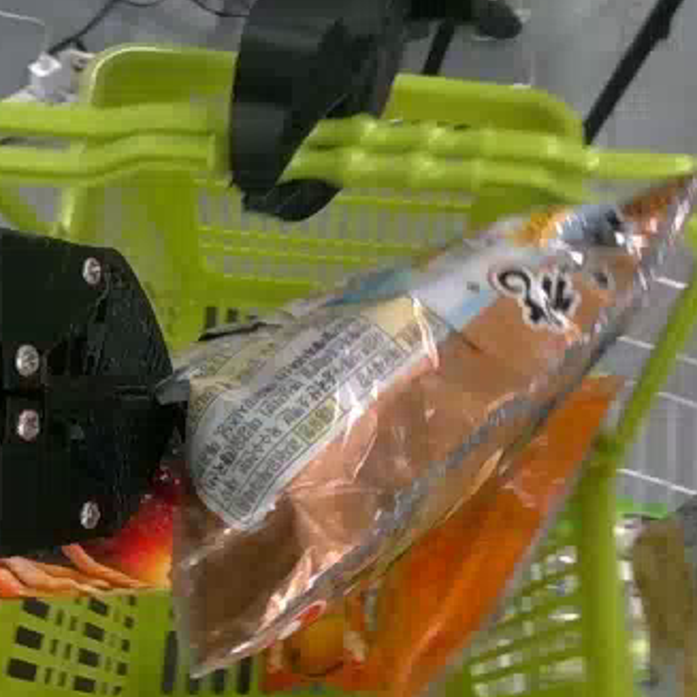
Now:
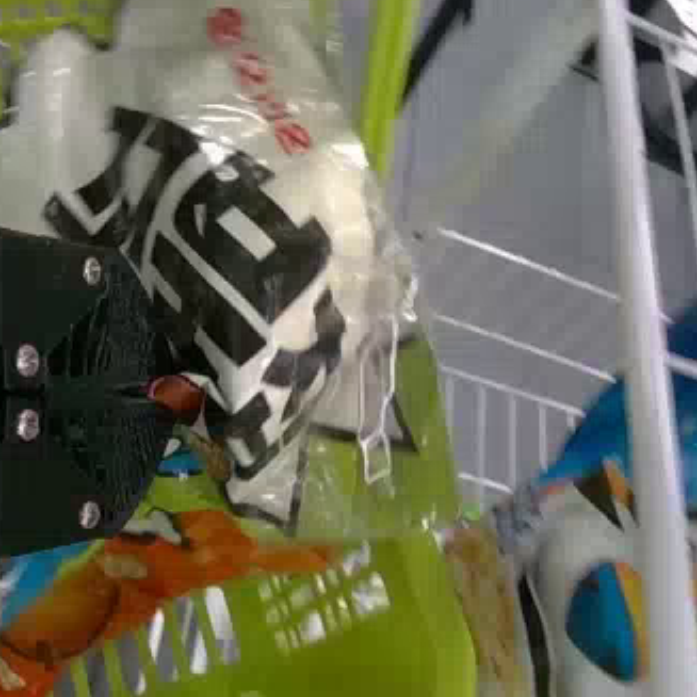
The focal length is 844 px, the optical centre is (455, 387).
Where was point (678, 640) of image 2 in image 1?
out of view
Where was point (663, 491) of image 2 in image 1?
out of view
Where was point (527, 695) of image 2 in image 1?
out of view
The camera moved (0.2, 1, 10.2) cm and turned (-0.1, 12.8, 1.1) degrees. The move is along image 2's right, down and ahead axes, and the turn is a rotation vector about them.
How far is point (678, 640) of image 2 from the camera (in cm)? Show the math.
Same point in image 1: out of view, so can't triangulate
Depth by eye ≈ 19.2 cm
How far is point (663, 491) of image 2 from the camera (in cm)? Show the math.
Same point in image 1: out of view, so can't triangulate
Depth by eye ≈ 21.2 cm
